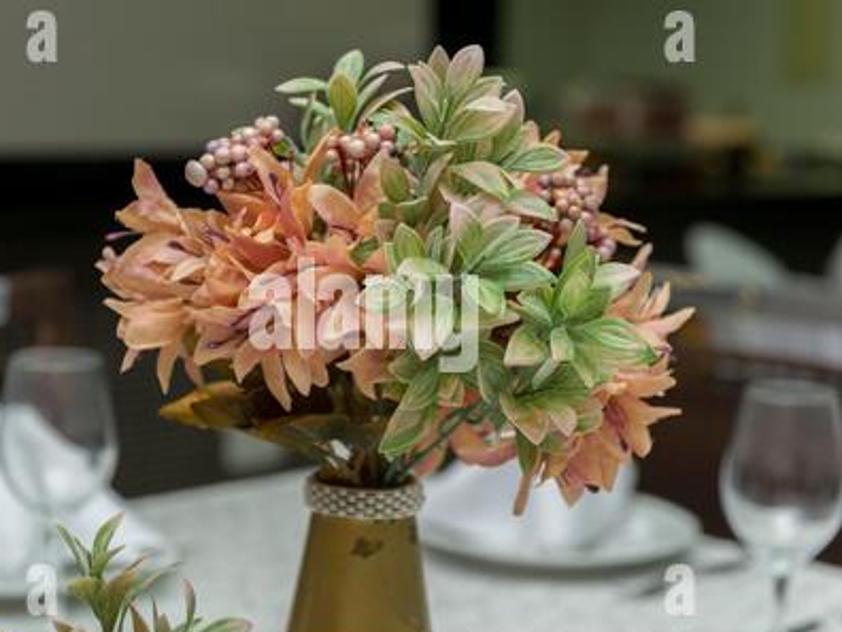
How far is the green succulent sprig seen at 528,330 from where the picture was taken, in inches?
51.1 inches
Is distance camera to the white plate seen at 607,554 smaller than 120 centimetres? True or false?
False
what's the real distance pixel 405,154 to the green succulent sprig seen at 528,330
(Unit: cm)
14.5 centimetres
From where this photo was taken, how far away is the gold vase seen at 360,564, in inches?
57.6 inches
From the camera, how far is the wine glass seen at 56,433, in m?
1.762 metres
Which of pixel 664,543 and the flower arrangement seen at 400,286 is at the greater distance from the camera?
Pixel 664,543
